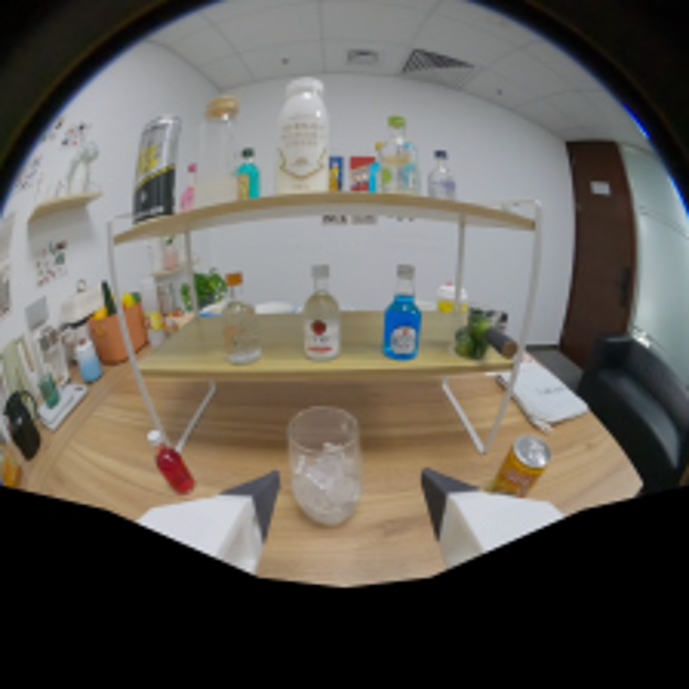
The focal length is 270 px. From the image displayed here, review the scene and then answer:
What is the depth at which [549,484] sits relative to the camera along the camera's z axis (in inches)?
10.29

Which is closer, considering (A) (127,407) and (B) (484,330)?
(B) (484,330)

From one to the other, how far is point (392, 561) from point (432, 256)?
211.2 centimetres

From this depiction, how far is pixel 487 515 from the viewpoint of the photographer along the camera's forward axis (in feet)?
0.218

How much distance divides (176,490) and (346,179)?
206.0 cm

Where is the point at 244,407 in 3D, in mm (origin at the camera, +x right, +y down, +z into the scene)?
(-183, 112, 460)

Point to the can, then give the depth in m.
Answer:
[521, 462], 0.215 m

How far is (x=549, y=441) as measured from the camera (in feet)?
1.122

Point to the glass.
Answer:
(324, 462)

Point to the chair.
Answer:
[641,404]

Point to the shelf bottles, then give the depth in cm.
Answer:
(321,315), 26.4 cm

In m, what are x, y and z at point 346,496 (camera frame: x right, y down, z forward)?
(0.001, 0.143, 0.228)

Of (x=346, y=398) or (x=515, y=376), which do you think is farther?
(x=346, y=398)

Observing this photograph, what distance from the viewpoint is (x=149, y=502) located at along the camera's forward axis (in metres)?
0.239

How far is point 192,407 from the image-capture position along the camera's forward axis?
0.450 metres

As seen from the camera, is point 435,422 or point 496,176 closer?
point 435,422

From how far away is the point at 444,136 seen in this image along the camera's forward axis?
155.4 centimetres

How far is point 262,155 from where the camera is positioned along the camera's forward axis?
5.230 ft

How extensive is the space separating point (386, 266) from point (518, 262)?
129.3 centimetres

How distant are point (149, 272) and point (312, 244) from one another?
1.187m

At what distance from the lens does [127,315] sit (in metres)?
0.590
